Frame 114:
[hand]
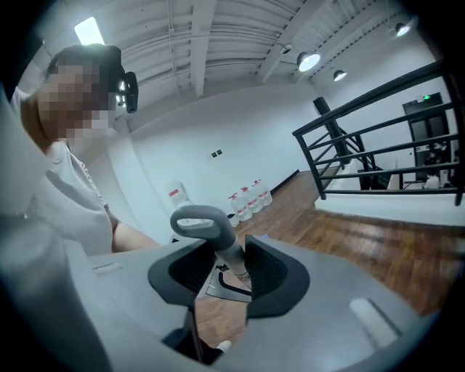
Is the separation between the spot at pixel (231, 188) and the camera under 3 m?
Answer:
Yes.
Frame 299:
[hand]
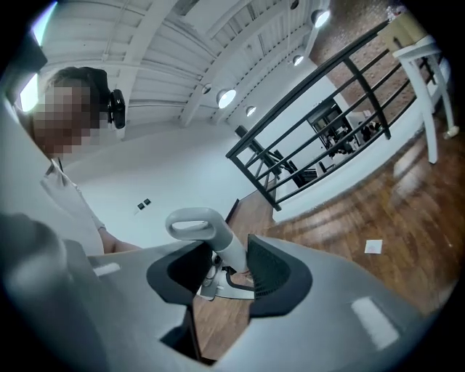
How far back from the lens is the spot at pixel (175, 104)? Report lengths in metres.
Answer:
Around 2.18 m.
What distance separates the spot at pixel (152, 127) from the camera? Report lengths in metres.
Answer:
Around 2.03 m.
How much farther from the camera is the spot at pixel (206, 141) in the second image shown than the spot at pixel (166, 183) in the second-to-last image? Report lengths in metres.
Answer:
1.51 m.
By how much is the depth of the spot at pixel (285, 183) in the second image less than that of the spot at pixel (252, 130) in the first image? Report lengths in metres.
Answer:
0.71 m.
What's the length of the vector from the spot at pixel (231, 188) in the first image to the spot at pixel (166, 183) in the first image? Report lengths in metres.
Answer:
Around 1.18 m.
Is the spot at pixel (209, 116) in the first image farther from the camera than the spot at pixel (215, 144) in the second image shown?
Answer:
No.
